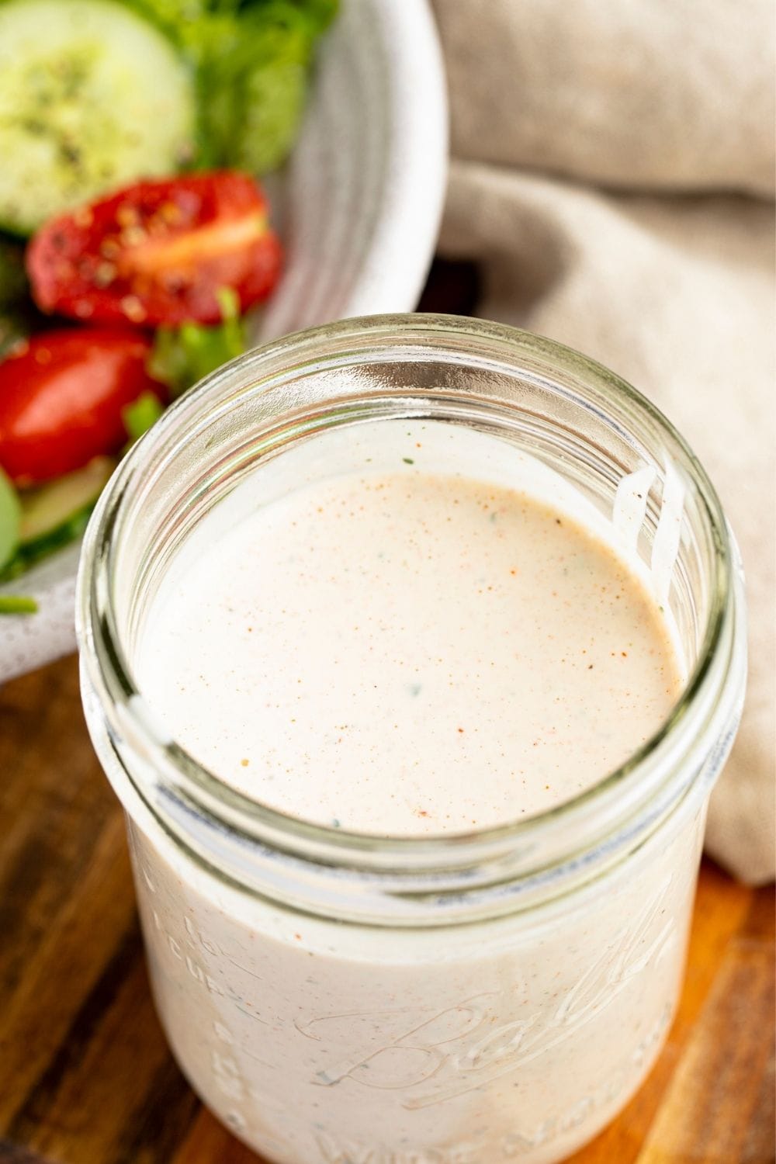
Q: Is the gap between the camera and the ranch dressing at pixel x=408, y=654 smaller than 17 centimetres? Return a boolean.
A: false
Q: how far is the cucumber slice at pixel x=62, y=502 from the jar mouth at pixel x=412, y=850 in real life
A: 16.5 centimetres
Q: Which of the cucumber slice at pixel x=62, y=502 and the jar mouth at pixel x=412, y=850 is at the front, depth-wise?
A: the jar mouth
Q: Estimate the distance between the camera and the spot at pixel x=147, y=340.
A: 43.0 centimetres
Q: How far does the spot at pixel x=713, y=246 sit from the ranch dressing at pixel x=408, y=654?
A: 14.6 centimetres
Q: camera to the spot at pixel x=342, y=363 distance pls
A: 30.9 centimetres
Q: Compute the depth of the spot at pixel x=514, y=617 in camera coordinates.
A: 31.1 centimetres
